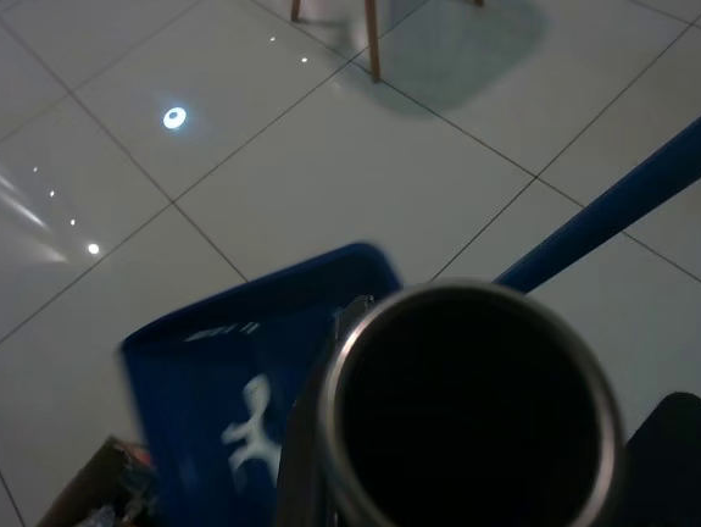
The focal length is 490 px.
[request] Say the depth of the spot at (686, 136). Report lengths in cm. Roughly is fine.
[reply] ~12 centimeters
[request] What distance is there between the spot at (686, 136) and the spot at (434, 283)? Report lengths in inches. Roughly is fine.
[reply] ~4 inches
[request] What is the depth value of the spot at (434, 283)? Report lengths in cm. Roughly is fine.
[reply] ~6 centimeters
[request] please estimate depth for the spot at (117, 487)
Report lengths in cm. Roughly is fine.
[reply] ~54 centimeters
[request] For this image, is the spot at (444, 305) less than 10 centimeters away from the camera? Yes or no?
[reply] Yes
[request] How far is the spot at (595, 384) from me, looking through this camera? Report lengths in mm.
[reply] ~53 millimeters
